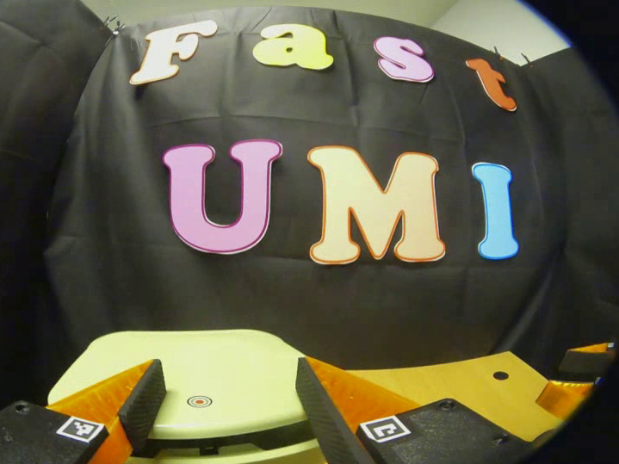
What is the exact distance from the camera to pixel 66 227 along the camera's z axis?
54.0 cm

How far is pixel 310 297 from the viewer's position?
63.3 centimetres

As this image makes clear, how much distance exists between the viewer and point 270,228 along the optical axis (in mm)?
618

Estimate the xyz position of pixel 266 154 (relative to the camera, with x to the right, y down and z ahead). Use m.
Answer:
(-0.092, -0.202, 0.605)

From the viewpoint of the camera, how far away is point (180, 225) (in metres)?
0.613

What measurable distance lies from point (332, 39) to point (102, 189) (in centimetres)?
84.2

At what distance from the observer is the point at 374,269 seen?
0.635 meters

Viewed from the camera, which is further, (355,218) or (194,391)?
(355,218)

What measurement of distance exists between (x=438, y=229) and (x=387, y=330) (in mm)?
308

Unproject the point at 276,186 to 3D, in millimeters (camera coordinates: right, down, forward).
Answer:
(-71, -117, 613)

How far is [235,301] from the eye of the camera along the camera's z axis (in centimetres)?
63.3

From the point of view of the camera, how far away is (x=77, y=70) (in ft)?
1.492

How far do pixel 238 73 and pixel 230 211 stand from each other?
427 millimetres

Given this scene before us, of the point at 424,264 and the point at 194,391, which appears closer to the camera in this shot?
the point at 194,391

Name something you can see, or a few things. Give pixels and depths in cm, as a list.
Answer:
- lid (219, 363): 18.5 cm

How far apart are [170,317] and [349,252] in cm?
49.8

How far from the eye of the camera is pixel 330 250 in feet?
2.044
